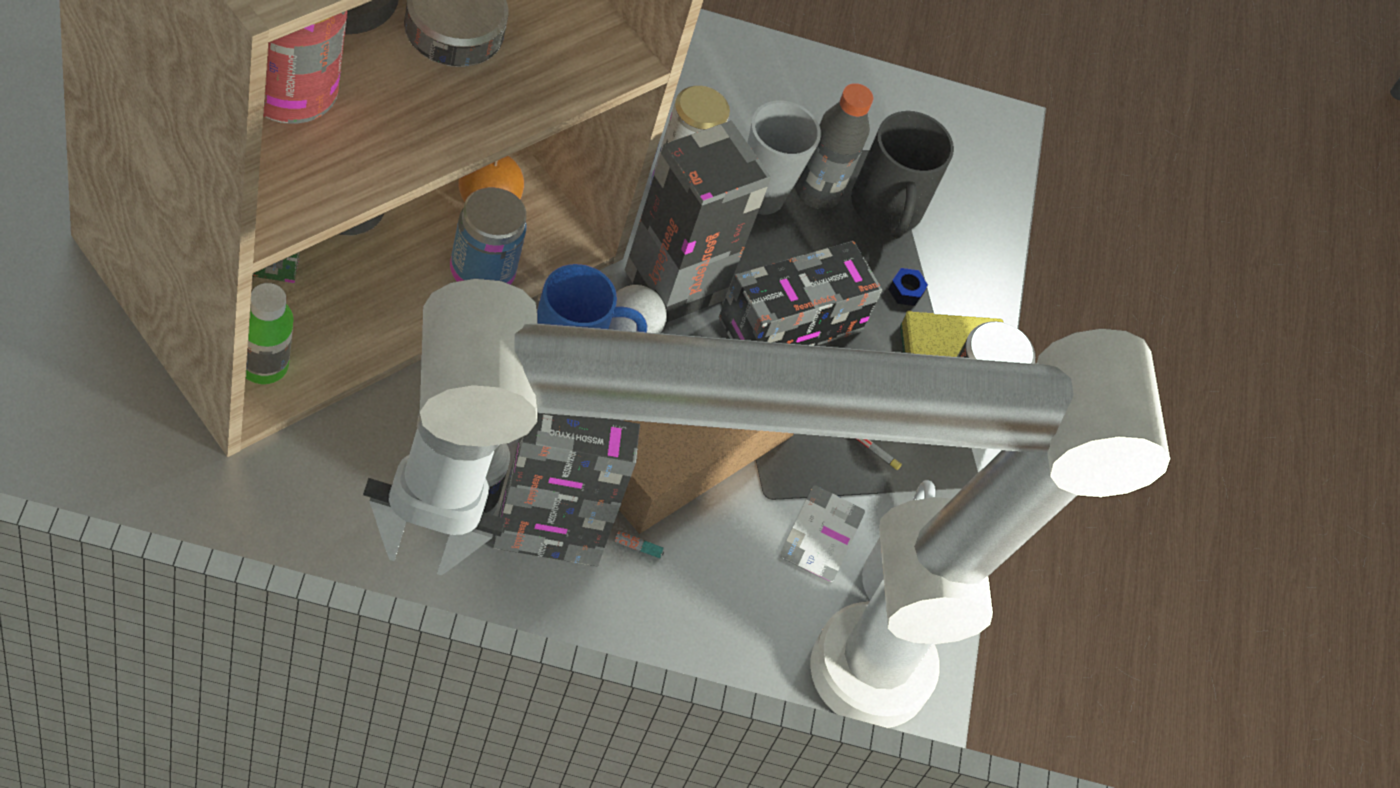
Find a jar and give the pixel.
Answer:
(489,236)

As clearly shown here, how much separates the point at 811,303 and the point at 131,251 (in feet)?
2.03

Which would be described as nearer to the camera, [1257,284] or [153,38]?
[153,38]

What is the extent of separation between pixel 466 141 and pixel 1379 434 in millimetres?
1826

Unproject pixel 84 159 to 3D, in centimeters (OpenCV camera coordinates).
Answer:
(-52.8, -20.1, 189.8)

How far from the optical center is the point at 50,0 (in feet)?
7.12

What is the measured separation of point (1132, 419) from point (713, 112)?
0.68 meters

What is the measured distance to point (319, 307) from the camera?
79.94 inches

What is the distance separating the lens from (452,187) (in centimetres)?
213.4

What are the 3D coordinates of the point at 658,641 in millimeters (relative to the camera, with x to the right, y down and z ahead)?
(-36, 217, 1936)

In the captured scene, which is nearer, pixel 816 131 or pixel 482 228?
pixel 482 228

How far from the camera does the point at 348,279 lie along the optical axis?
205.3 centimetres

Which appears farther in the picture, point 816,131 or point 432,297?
point 816,131

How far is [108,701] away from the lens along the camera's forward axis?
1656 millimetres

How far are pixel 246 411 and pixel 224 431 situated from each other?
0.145 feet

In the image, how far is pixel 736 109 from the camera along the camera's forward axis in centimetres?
227.8

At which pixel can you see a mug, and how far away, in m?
(897, 186), 2.171 m

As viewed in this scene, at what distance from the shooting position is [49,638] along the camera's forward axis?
158.3cm

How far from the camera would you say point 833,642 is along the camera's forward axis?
193.2 centimetres
